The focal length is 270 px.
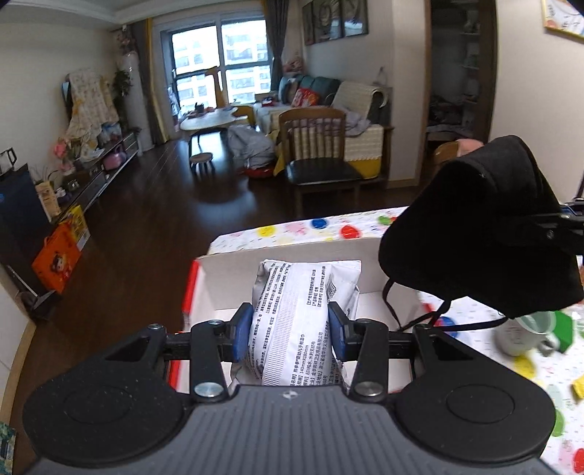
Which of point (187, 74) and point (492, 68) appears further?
point (187, 74)

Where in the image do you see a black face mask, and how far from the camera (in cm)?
(482,234), 13.4 cm

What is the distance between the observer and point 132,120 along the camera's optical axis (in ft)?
11.413

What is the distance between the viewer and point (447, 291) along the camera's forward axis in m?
0.171

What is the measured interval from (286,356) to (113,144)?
12.403 feet

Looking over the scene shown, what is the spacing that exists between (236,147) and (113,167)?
5.931 feet

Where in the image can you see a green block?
(568, 325)

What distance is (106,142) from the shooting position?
2.790 m

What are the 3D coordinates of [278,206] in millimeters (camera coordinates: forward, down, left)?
(2158, -304, 92)

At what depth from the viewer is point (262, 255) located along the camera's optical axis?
367 mm

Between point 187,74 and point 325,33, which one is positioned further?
point 187,74

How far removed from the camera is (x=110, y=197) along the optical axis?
8.451 ft

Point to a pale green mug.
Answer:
(526, 329)

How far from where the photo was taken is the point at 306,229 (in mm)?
581

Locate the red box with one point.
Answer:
(277, 254)

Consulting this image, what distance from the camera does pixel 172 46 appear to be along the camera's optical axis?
3.491 meters

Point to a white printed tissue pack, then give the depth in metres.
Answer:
(303, 292), 0.142 metres

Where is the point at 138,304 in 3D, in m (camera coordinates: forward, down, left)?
(1.382, 0.342, 0.875)

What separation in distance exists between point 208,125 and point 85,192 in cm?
151.5

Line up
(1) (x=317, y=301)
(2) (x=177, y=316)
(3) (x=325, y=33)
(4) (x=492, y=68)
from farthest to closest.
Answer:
(3) (x=325, y=33) → (4) (x=492, y=68) → (2) (x=177, y=316) → (1) (x=317, y=301)

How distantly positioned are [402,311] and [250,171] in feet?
7.636

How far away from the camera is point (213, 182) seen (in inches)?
103.22
